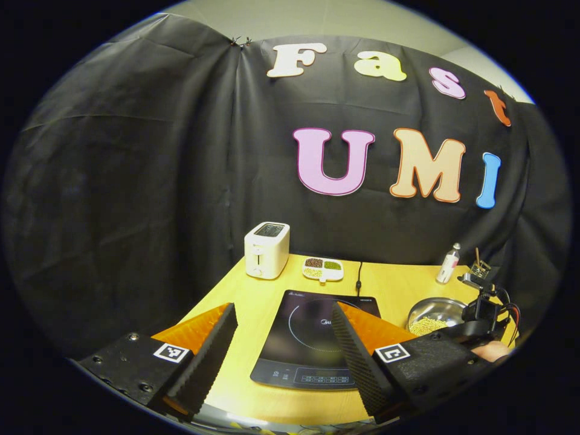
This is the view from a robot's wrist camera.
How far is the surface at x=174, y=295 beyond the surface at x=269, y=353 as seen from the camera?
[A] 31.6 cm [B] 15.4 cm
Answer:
[A] 31.6 cm
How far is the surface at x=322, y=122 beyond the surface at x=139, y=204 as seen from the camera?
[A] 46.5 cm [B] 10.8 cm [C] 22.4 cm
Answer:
[C] 22.4 cm
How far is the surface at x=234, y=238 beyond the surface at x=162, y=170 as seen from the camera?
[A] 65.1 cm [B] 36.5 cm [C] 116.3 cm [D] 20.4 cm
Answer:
[B] 36.5 cm
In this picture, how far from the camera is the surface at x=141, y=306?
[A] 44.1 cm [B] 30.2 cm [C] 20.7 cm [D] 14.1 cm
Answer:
[A] 44.1 cm
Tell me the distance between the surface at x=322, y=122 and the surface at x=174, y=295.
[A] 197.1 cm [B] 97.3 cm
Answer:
[B] 97.3 cm
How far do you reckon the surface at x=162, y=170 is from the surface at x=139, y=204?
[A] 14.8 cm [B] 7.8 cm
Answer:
[A] 14.8 cm
